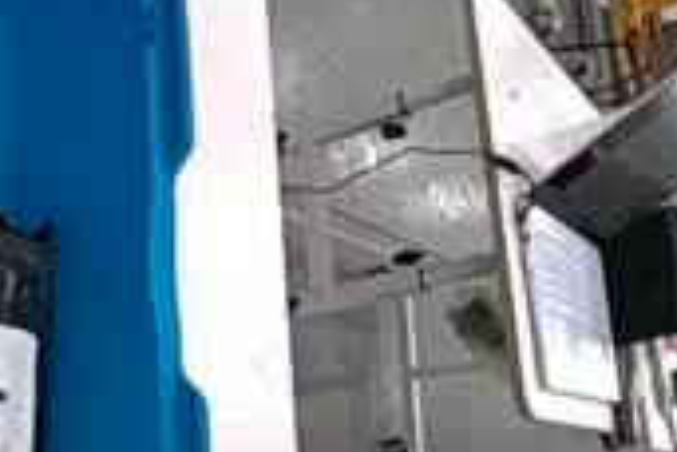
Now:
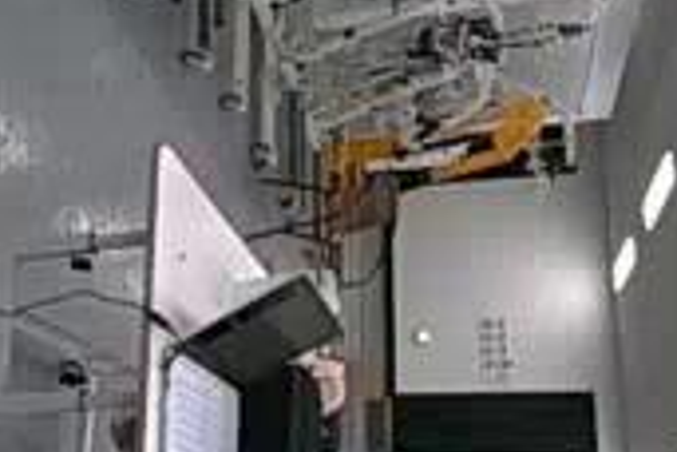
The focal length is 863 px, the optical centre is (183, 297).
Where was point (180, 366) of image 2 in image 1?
[536, 218]
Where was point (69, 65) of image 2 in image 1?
out of view
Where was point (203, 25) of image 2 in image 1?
out of view
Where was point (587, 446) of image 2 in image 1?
out of view
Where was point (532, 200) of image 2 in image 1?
out of view
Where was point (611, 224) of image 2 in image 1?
out of view
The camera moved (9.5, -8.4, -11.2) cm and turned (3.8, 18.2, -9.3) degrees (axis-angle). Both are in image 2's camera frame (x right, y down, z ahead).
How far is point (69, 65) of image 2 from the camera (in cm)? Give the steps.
Match in image 1: out of view, so can't triangulate
Estimated depth ~ 264.7 cm
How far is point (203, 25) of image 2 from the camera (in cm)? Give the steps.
Match in image 1: out of view, so can't triangulate
Estimated depth ~ 372.6 cm
